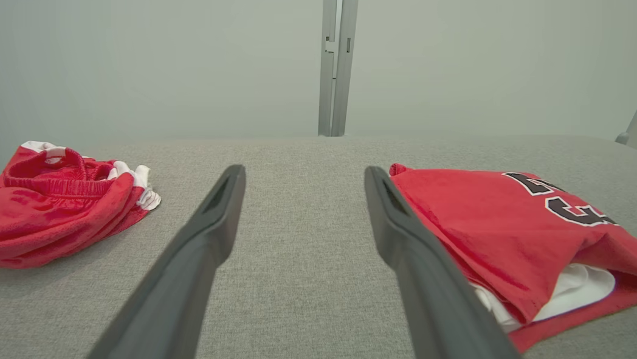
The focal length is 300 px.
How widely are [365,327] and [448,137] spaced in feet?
1.360

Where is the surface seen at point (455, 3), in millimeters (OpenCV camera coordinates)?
(339, -434, 723)

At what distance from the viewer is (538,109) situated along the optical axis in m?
0.917

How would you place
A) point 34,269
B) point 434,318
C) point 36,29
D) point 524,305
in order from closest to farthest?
point 434,318 → point 524,305 → point 34,269 → point 36,29

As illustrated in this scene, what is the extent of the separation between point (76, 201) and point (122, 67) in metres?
0.584

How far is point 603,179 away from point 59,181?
2.210ft

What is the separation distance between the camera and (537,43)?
809 mm

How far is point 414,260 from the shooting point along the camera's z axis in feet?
0.257

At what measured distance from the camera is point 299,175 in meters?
0.392

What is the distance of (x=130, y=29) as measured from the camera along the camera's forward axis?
2.103ft

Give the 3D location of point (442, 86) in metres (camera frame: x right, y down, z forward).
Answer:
(0.342, -0.258, 0.834)

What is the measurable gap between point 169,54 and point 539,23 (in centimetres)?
95.7

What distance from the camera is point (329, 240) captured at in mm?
297

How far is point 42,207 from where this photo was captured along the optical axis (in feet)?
0.789

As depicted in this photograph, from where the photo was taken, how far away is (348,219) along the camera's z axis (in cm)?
32.2

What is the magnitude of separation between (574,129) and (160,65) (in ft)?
4.084

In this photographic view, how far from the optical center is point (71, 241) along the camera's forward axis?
0.241 m

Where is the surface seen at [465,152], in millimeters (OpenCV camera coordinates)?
(234, -44, 489)

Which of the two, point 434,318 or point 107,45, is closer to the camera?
point 434,318

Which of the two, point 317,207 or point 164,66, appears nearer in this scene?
point 317,207

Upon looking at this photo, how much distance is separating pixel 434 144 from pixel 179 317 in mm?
511

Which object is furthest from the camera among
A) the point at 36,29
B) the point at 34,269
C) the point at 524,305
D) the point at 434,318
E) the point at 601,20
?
the point at 601,20

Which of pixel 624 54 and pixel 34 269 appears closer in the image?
pixel 34 269
